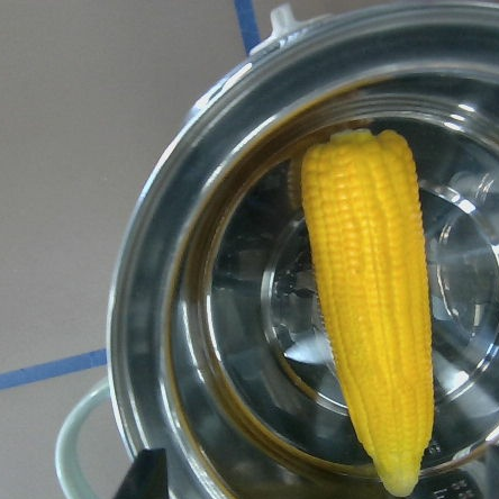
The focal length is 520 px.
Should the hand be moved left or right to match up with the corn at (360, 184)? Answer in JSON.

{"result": "right"}

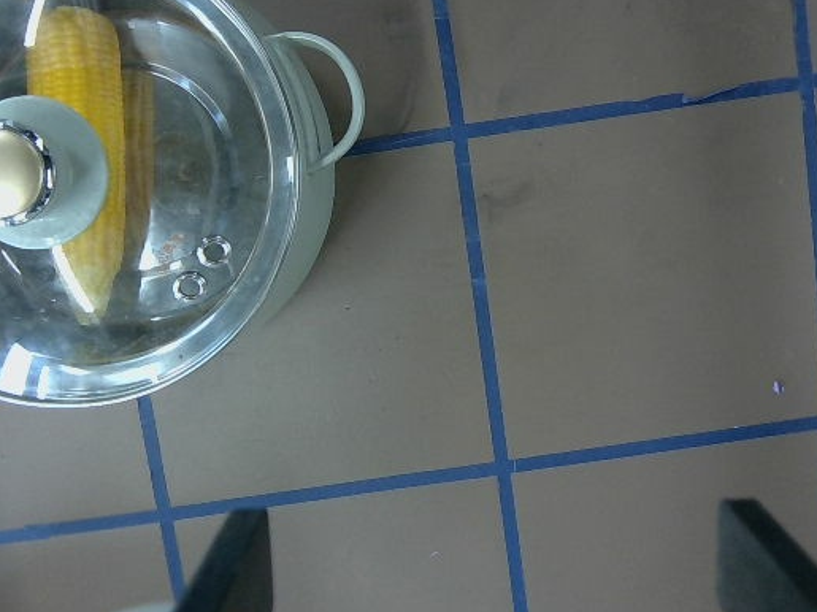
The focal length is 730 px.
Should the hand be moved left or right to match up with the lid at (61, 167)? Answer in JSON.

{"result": "left"}

